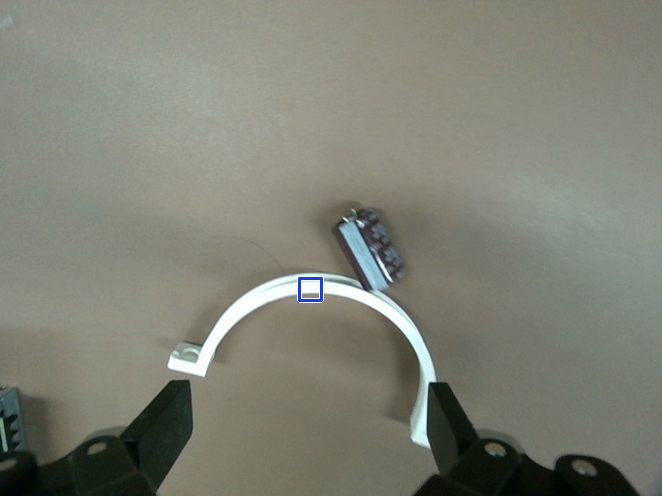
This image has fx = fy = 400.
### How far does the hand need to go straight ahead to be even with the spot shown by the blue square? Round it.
4 in

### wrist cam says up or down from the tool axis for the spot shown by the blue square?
up

